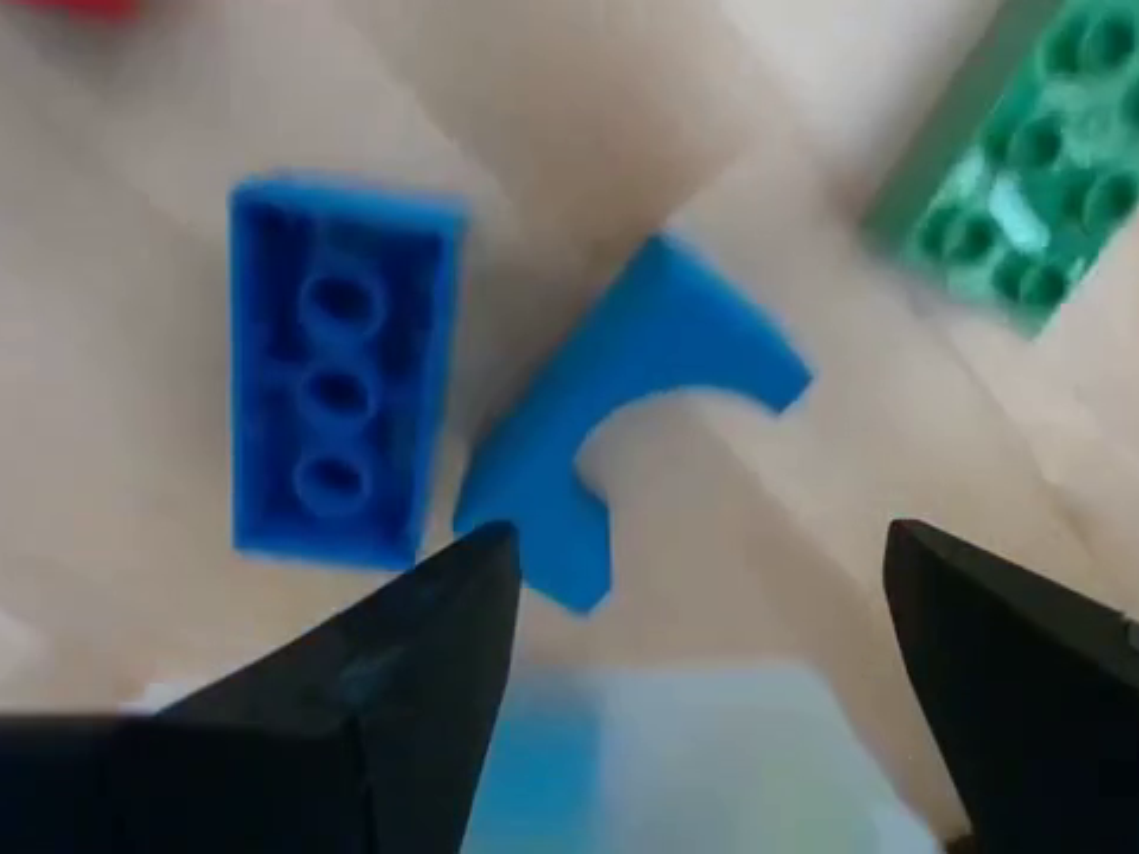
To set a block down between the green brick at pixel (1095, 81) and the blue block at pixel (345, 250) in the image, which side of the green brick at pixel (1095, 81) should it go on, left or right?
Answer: left
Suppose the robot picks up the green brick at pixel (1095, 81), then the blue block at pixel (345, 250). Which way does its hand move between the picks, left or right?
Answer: left
